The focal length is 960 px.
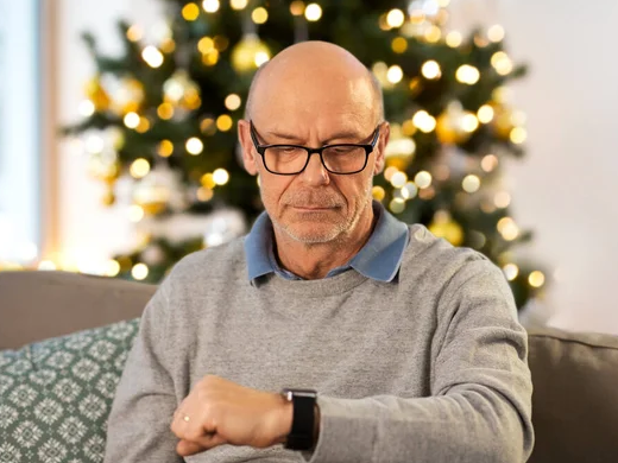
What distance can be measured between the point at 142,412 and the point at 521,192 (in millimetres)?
2711

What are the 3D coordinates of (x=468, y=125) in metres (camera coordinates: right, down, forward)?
(0.55, -0.36, 3.31)

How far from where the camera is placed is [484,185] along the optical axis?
3512 millimetres

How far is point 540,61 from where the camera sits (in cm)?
394

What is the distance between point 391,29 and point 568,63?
974 millimetres

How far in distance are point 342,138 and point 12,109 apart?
3273 mm

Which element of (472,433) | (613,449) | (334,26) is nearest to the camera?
(472,433)

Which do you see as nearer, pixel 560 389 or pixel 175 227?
pixel 560 389

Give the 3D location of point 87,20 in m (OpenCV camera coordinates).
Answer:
(-1.02, -0.97, 4.41)

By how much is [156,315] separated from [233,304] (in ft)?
0.50

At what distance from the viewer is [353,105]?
1572mm

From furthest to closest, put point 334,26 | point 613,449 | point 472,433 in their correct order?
point 334,26, point 613,449, point 472,433

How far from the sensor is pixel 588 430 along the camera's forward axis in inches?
62.0

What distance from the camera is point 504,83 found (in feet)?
11.2

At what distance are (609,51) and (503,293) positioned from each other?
256 cm

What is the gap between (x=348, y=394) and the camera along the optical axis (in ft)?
4.94

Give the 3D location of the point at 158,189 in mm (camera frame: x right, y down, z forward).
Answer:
(-528, -148, 3375)

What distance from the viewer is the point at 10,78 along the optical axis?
445cm

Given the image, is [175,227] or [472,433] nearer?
[472,433]

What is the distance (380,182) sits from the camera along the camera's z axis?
10.2 ft

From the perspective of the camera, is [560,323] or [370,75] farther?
[560,323]

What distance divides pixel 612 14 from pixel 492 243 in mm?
1080

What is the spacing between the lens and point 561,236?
3.92 meters
